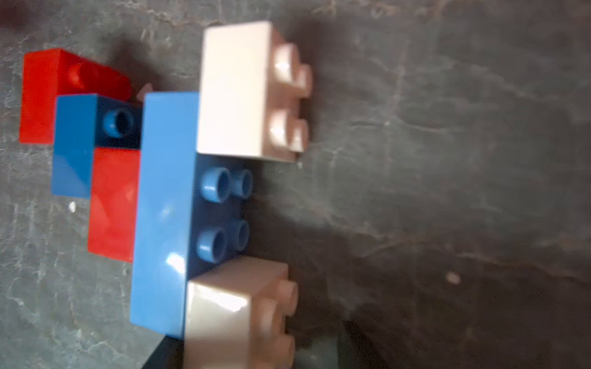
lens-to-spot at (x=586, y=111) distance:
86 millimetres
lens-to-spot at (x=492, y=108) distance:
91 millimetres
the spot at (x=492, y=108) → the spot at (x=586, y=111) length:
20 millimetres
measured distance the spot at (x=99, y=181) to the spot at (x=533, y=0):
136 millimetres
